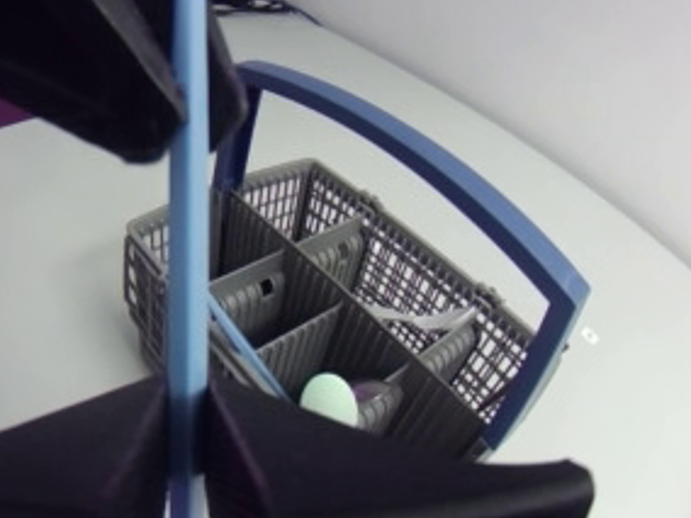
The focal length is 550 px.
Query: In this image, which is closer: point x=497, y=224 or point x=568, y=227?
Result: point x=497, y=224
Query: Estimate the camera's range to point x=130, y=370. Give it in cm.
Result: 35.8 cm
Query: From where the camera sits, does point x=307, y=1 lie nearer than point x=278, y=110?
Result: no
